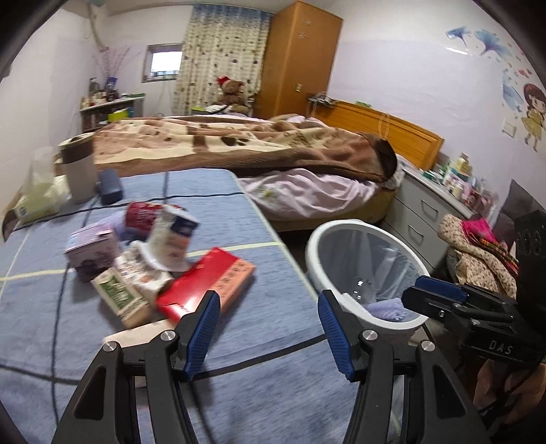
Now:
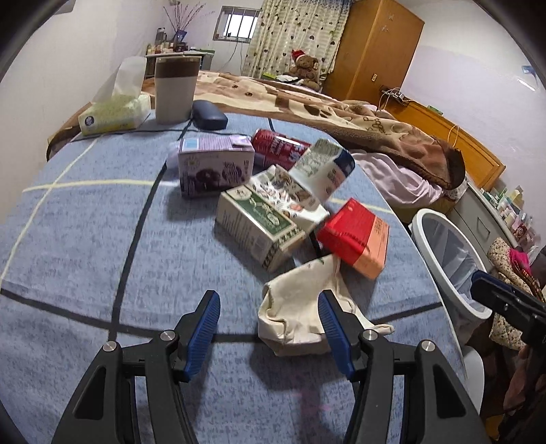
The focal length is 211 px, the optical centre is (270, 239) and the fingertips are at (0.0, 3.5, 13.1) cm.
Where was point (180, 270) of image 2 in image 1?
[81, 339]
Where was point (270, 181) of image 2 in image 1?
[132, 257]
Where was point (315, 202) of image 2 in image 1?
[159, 270]
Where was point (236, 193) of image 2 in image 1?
[101, 277]
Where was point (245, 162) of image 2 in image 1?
[108, 248]
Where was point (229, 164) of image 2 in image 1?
[97, 252]
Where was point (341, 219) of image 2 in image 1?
[184, 280]
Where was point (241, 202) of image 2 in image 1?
[103, 285]
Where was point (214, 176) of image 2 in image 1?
[93, 263]
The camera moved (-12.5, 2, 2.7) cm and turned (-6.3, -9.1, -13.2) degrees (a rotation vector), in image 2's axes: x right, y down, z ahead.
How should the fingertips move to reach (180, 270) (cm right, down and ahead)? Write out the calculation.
In image 1: (81, 339)
Lens distortion: too large to triangulate
Depth by eye ≈ 14.4 cm
Right of the camera ≈ -6.6 cm
Down from the camera ≈ 2.3 cm
Offset = (right, down, depth) − fingertips = (-6.6, 2.3, 14.4) − (0.0, 3.5, 13.1) = (-6.6, -1.2, 1.3) cm
If I closed now, would that point be between the fingertips? no
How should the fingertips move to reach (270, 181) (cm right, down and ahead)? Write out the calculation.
In image 1: (132, 257)
Lens distortion: too large to triangulate
Depth by eye ≈ 20.3 cm
Right of the camera ≈ -0.1 cm
Down from the camera ≈ -5.7 cm
Offset = (right, down, depth) − fingertips = (-0.1, -5.7, 20.3) − (0.0, 3.5, 13.1) = (-0.1, -9.2, 7.2) cm
If I closed now, would that point be between the fingertips? no
